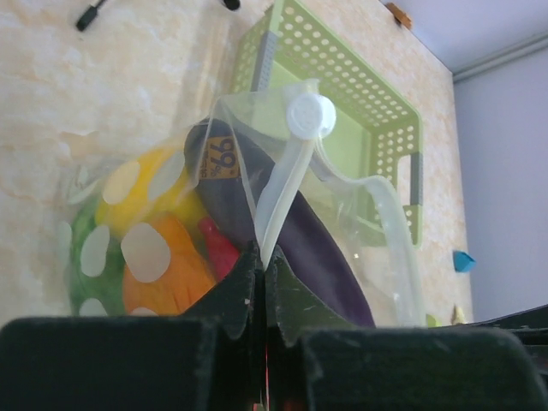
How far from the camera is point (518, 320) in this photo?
0.583 ft

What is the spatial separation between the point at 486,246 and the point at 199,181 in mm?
825

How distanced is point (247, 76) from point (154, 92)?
0.098 meters

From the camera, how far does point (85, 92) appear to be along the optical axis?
30.8cm

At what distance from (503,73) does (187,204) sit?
960mm

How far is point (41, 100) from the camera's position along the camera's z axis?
28.4 cm

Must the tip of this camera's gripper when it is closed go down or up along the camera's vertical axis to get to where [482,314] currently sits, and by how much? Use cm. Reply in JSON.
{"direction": "down", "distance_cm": 21.6}

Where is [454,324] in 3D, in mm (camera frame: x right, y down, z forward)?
(338, 223, 701)

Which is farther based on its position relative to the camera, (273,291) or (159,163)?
(159,163)

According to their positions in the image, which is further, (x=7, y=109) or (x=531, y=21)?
(x=531, y=21)

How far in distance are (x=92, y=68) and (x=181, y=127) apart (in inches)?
3.69

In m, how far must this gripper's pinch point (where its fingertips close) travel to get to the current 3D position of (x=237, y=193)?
0.038

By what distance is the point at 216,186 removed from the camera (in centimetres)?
18.1

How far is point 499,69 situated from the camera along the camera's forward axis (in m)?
0.891

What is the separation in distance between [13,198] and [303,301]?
0.265 metres

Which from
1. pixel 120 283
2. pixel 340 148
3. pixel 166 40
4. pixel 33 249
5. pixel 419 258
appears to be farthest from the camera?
pixel 419 258

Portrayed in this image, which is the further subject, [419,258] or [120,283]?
[419,258]

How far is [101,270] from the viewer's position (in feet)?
0.642

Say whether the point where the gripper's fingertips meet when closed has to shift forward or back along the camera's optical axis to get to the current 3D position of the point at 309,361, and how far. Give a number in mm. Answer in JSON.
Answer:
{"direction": "back", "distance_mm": 116}

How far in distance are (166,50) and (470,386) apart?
0.402 m

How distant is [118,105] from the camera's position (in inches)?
12.89

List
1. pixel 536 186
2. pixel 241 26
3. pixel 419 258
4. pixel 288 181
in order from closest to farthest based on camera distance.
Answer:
pixel 288 181
pixel 241 26
pixel 419 258
pixel 536 186

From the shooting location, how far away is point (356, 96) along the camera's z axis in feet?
1.748

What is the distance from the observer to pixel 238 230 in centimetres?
17.1

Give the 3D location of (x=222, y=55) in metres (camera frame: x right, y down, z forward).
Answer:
(-0.060, -0.173, 0.422)

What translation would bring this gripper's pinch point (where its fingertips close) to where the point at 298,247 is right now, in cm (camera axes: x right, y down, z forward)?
(1.6, 0.1, 3.1)

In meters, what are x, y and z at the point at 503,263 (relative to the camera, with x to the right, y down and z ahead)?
(0.487, 0.123, 0.796)
